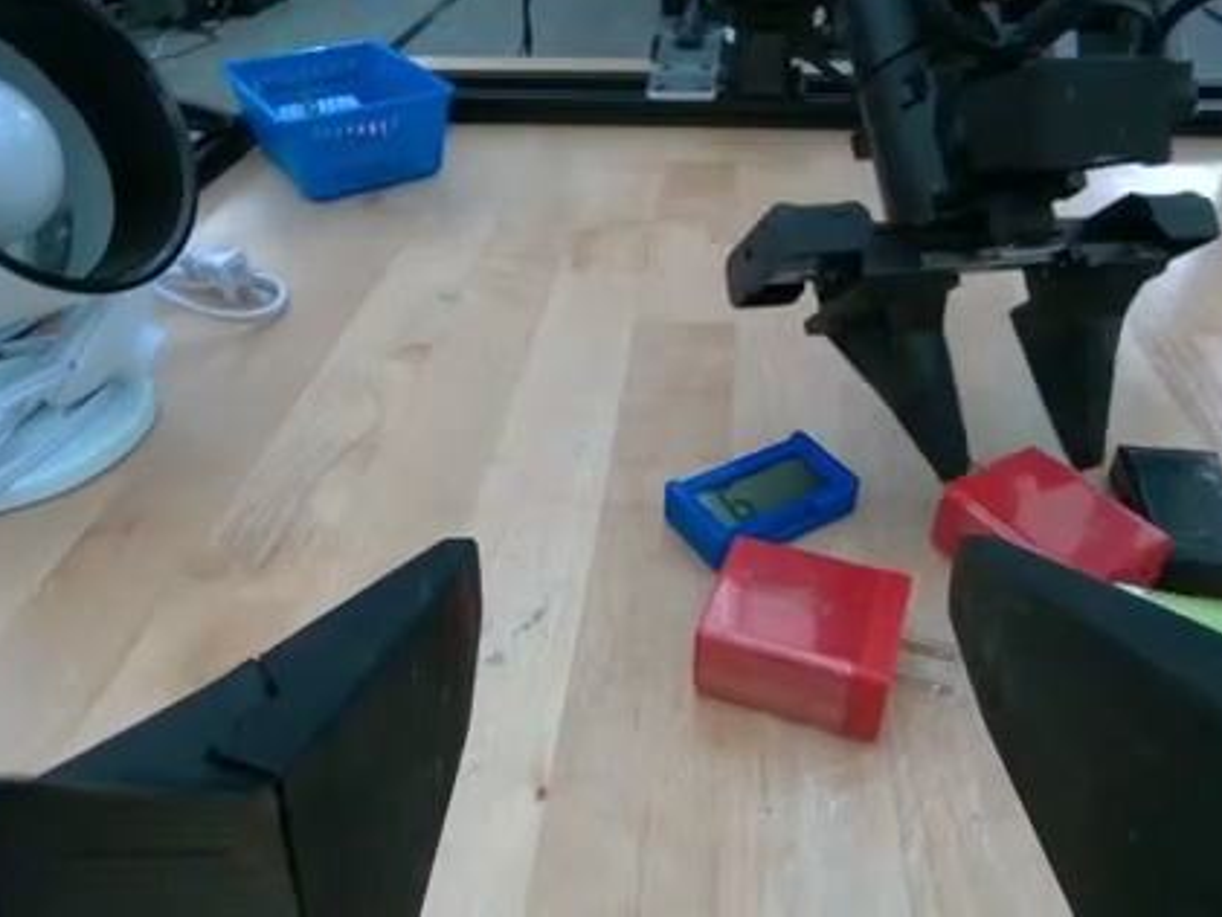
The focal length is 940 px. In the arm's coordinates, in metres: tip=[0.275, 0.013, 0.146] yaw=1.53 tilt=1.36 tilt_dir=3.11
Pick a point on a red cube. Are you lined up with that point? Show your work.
Red cube: at (808, 610)
Spot straight below the gripper: below the picture
Error right in the picture ≈ 0.039 m
Error up in the picture ≈ 0.114 m
Picture right, in the arm's axes = (cos(yaw), sin(yaw)) = (cos(1.53), sin(1.53)) = (0.041, 0.999)
Picture up, in the arm's axes = (-sin(yaw), cos(yaw)) = (-0.999, 0.041)
Move = error right * picture right + error up * picture up = 0.039 * (0.041, 0.999) + 0.114 * (-0.999, 0.041) = (-0.112, 0.044) m
Target = tip + move = (0.275, 0.013) + (-0.112, 0.044) = (0.163, 0.057) m
Distance to move = sqrt((-0.112)^2 + 0.044^2) = 0.120 m
Lined up (within 0.02 m)? 0.120 >= 0.02, so no
